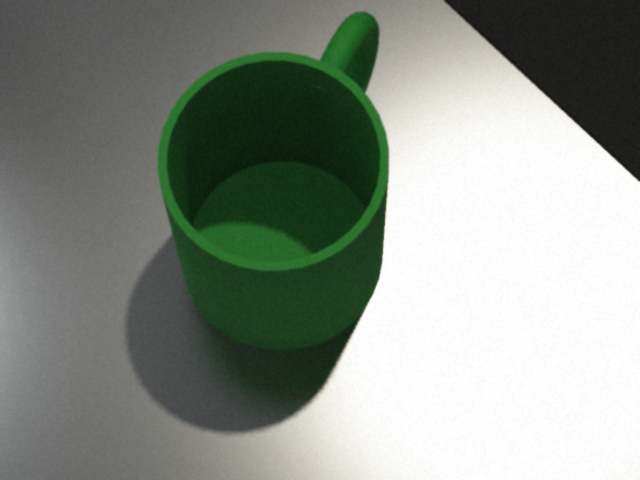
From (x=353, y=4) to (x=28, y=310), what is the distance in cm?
16.8

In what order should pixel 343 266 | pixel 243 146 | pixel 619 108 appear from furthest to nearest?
pixel 619 108, pixel 243 146, pixel 343 266

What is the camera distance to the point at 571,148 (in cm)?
74.5

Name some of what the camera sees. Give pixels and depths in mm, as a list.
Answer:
- mug (280,190): 737 mm

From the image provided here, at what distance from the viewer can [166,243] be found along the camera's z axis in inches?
28.95

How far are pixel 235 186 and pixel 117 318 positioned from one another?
65mm

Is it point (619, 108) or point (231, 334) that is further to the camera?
point (619, 108)

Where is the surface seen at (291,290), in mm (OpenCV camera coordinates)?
(-9, 16, 650)

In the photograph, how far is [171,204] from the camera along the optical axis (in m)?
0.634

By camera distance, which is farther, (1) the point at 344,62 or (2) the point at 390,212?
(2) the point at 390,212

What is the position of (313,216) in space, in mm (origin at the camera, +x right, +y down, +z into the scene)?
(-2, -9, 734)

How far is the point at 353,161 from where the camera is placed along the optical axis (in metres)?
0.705

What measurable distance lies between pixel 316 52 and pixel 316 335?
0.114 metres

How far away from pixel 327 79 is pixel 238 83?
0.101 feet

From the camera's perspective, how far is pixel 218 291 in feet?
2.197

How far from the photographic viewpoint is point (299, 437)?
28.08 inches

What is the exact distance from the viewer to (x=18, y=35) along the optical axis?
76.1 cm

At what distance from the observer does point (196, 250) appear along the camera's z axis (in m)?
0.639
